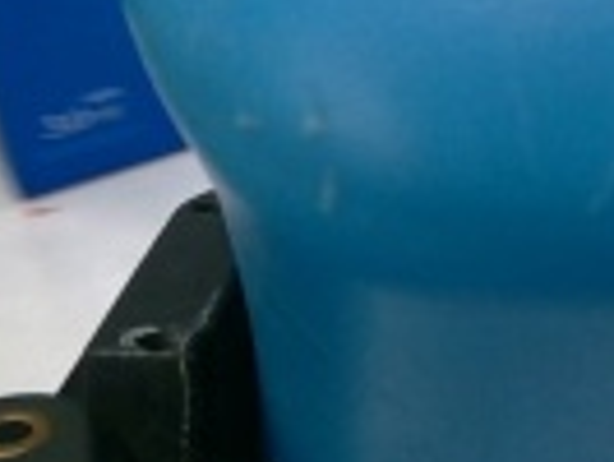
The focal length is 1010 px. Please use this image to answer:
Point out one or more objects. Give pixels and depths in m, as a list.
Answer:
- bottle (574, 108): 0.049 m

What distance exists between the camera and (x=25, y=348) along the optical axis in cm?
35.9

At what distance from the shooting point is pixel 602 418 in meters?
0.060

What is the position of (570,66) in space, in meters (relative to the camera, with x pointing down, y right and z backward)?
(-0.008, 0.013, -0.048)

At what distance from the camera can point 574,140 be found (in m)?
0.049

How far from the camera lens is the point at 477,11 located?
0.048m

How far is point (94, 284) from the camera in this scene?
388 millimetres

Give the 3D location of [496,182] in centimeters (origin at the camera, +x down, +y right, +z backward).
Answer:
(-0.3, 1.0, -5.1)

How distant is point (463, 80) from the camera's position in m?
0.049

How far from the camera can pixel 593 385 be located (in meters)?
0.058

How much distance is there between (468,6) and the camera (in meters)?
0.048
